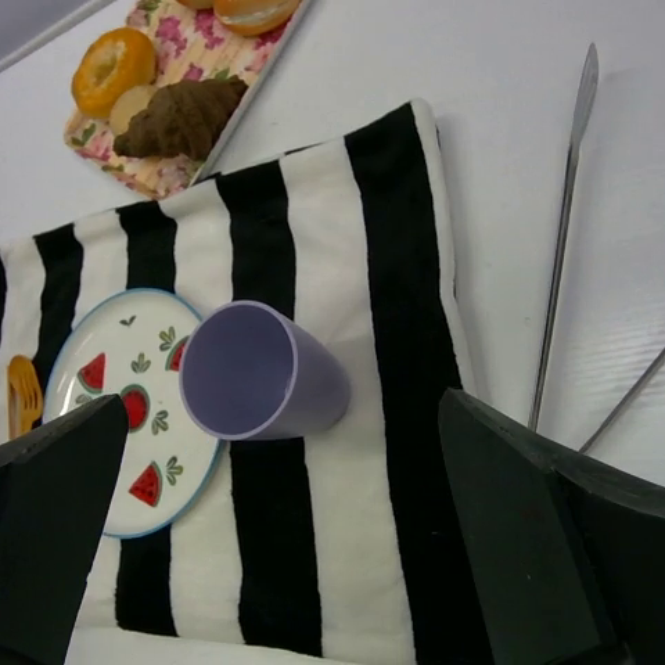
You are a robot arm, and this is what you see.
[request] Of two statements, 'the plate at pixel (123, 352) is left of the centre' and 'the plate at pixel (123, 352) is right of the centre', which is true, the first or the second?
[reply] the first
[request] With columns numbered from the left edge, is the column shift that would bring the plate at pixel (123, 352) to the centre positive or negative?
[reply] positive
